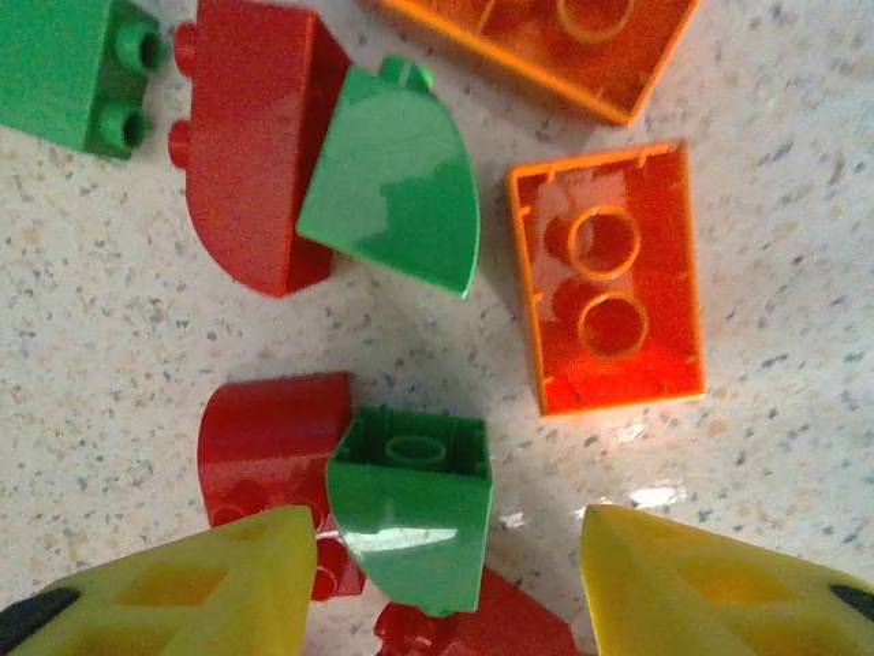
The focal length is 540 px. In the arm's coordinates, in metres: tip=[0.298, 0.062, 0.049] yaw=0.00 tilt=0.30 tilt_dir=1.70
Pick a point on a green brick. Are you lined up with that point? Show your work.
Green brick: pixel (410, 513)
Spot straight below the gripper: (448, 510)
Gap right in the image ~ -0.007 m
Gap up in the image ~ -0.001 m
Image right, in the arm's axes = (cos(yaw), sin(yaw)) = (cos(0.00), sin(0.00)) = (1.000, 0.000)
Image up, in the arm's axes = (-sin(yaw), cos(yaw)) = (0.000, 1.000)
Move = gap right * image right + gap up * image up = -0.007 * (1.000, 0.000) + (-0.001) * (0.000, 1.000) = (-0.007, -0.001) m
Target = tip + move = (0.298, 0.062) + (-0.007, -0.001) = (0.291, 0.061) m
Length of the move = sqrt((-0.007)**2 + (-0.001)**2) = 0.007 m
Lined up (within 0.02 m)? 0.007 < 0.02, so yes
